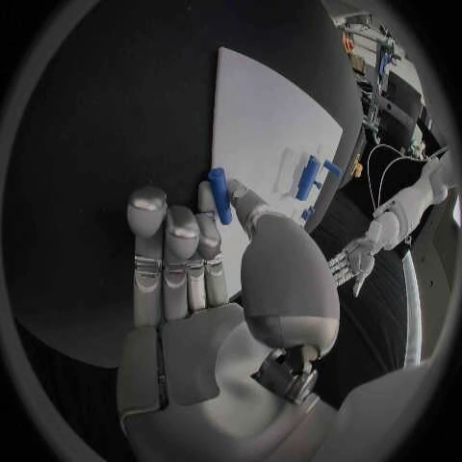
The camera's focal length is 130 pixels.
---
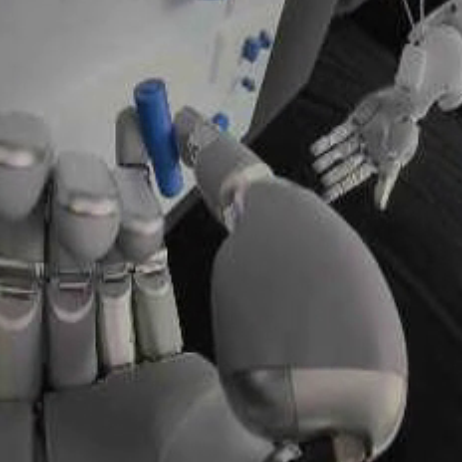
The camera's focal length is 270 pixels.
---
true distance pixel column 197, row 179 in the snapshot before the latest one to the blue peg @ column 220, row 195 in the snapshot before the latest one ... 2.7 cm.
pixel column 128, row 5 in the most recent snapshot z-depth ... 14.4 cm.
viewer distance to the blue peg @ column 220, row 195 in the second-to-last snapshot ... 12.7 cm.
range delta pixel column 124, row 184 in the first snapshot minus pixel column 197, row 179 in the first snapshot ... -3.9 cm.
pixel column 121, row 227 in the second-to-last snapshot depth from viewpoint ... 10.0 cm.
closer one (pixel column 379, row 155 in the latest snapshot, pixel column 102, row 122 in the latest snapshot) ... Pixel column 102, row 122 in the latest snapshot.
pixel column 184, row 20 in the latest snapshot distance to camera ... 19.6 cm.
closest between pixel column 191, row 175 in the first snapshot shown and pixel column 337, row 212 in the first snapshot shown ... Pixel column 191, row 175 in the first snapshot shown.
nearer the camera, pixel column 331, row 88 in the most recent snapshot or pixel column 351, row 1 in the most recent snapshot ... Pixel column 351, row 1 in the most recent snapshot.
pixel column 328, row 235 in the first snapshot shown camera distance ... 143.1 cm.
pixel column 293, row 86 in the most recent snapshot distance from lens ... 69.3 cm.
